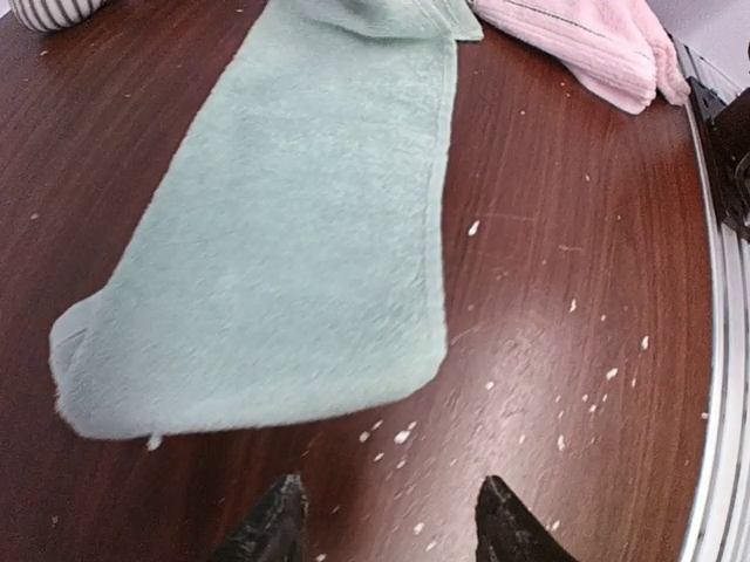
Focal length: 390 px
Input: how much do we shift the wrist sideways to center the fingers on the pale mint green terry towel at (x=272, y=297)
Output: Around 1.8 inches to the left.
Input: Approach-axis distance from fingertips to the pale mint green terry towel at (x=272, y=297), please.
Output: 2.9 inches along the approach axis.
Input: To center the gripper's aim on the pale mint green terry towel at (x=272, y=297), which vertical direction in the camera picture?
Output: Nudge it up.
